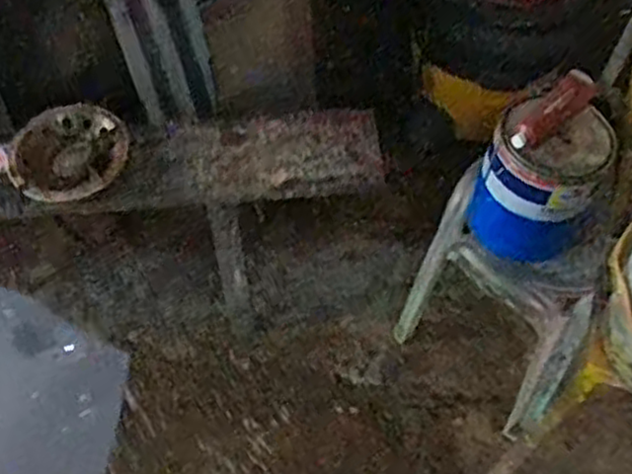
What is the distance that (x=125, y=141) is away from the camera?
1.416 meters

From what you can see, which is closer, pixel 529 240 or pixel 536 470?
pixel 529 240

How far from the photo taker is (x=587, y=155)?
1.169 m

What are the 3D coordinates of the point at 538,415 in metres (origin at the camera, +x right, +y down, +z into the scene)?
(0.406, 0.325, 1.393)

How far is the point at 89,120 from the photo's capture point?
138.0 cm

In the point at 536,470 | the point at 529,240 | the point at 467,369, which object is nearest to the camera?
the point at 529,240

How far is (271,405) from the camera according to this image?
150.8 cm

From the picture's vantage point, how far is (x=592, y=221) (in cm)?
107.0

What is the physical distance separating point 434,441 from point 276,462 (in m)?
0.328

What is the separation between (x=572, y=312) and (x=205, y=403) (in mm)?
750

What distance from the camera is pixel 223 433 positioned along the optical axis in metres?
1.485

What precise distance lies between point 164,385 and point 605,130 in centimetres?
99.2

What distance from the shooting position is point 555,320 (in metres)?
1.236

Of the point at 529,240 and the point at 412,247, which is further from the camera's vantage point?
the point at 412,247

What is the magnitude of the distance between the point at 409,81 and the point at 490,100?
0.173 metres

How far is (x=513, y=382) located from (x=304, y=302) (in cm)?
47.4

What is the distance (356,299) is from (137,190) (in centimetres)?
52.7

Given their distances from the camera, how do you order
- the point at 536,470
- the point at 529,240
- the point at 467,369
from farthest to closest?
1. the point at 467,369
2. the point at 536,470
3. the point at 529,240

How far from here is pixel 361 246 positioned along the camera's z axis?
5.456ft

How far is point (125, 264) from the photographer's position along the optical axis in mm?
1555

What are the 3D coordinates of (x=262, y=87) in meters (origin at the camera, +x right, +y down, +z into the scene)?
(-0.111, -0.307, 1.554)

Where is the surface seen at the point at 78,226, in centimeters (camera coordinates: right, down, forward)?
(-47.5, -2.1, 150.5)

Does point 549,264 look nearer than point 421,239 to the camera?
Yes
